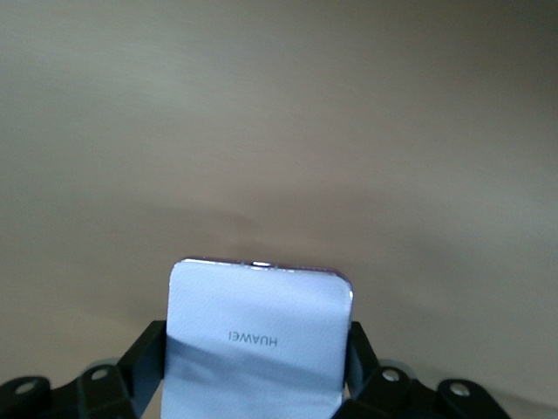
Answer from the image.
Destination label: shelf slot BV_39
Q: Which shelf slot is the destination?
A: Shelf slot BV_39
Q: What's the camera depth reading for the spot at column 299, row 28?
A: The spot at column 299, row 28 has a depth from the camera of 20.2 cm.
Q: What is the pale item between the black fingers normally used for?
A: It is used for making calls, sending messages and running apps.
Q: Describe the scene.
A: A pale, bluish-lavender phone with upside-down HUAWEI lettering is at the bottom of the view, between two black gripper fingers. Behind it is a plain, blurry greyish-beige surface with soft shadows.
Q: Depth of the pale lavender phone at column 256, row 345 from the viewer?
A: Measured from the camera, the pale lavender phone at column 256, row 345 is 13.3 cm away.
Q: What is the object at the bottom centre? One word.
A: Phone
